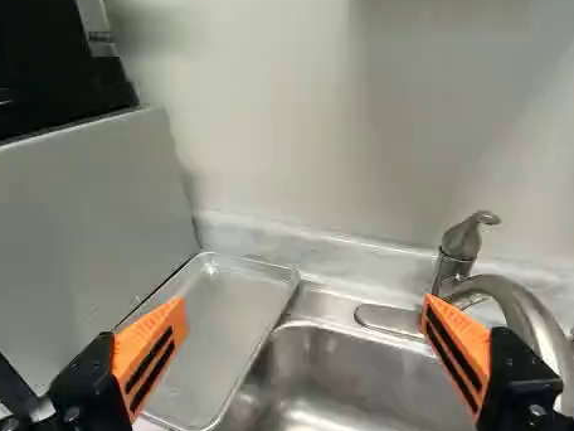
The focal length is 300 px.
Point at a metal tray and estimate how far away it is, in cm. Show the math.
Location: (236, 298)
Endpoints: (145, 415), (236, 259)
Span in pixels = √((236 - 145)² + (415 - 259)²) = 181 px
Physical span ≈ 29.6 cm
Depth = focal length · physical span / span in pixels = 300 · 29.6 / 181 = 49.1 cm
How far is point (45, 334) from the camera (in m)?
0.338
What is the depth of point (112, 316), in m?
0.431
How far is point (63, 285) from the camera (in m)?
0.347
